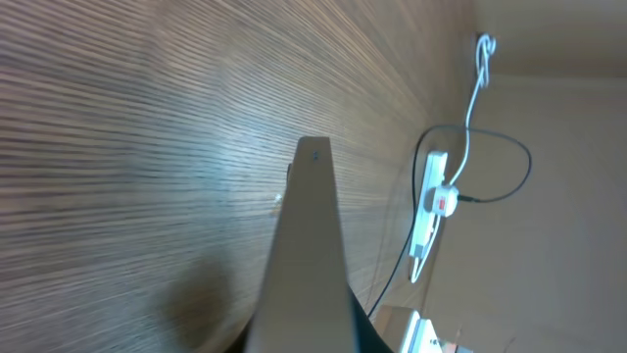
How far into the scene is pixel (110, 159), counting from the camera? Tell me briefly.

The z-distance from the camera to pixel (110, 159) is 4.8 inches.

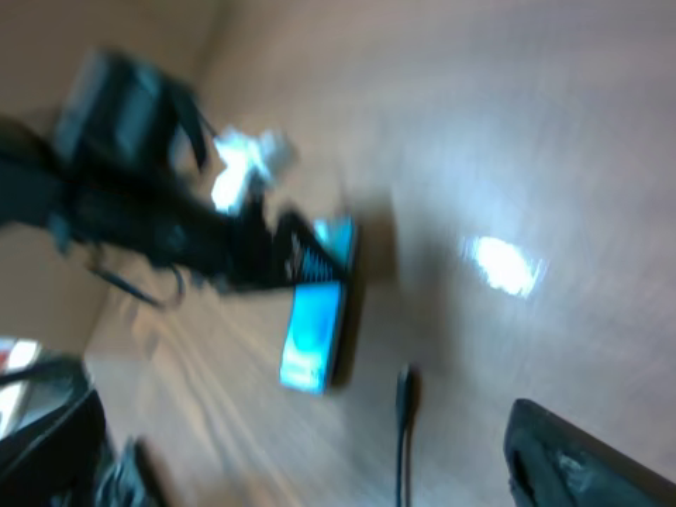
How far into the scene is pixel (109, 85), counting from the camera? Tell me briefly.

The z-distance from the camera to pixel (109, 85) is 10.4 inches.

